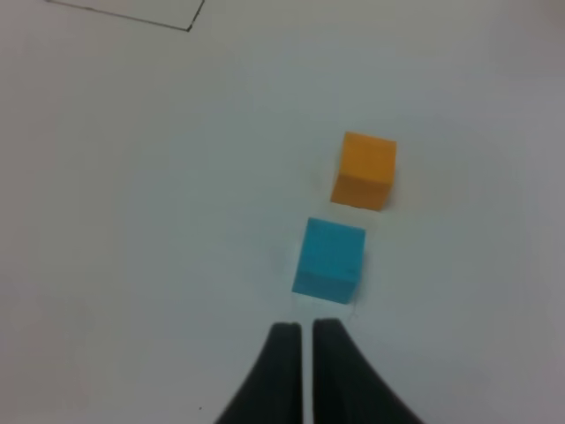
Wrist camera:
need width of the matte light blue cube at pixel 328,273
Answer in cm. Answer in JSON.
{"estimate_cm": 4.1}

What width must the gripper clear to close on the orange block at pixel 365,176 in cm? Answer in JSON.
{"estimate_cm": 4.0}

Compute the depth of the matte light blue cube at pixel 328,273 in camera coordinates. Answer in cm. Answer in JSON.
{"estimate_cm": 34.3}

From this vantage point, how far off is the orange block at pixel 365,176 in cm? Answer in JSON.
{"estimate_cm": 38.3}

